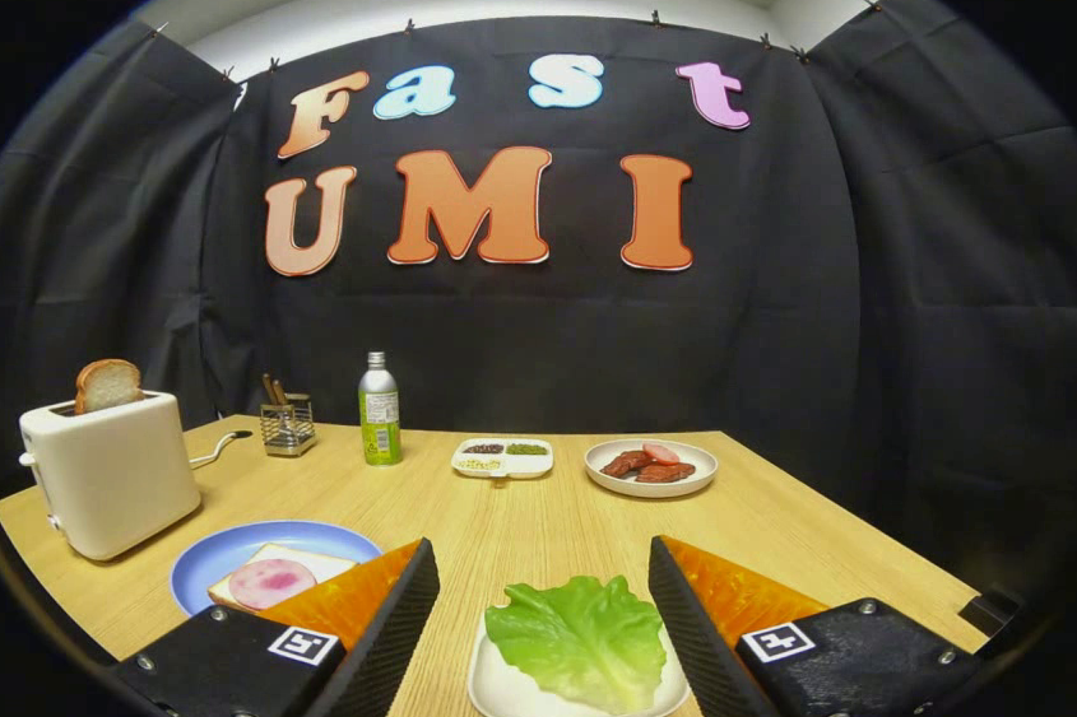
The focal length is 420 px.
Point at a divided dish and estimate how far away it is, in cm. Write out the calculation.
Location: (501, 459)
Endpoints: (451, 458), (553, 458)
Span in the image = 553 - 451 = 102 px
Physical span ≈ 16.3 cm
Distance from the camera = focal length · physical span / span in the image = 420 · 16.3 / 102 = 67.1 cm
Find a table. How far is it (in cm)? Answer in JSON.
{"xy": [535, 512], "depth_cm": 49.2}
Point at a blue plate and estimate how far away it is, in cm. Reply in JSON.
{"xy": [286, 532], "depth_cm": 31.9}
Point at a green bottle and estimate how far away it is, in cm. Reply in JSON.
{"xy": [377, 410], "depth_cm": 61.1}
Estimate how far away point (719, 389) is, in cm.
88.9
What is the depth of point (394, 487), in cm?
54.2
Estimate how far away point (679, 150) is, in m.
0.795
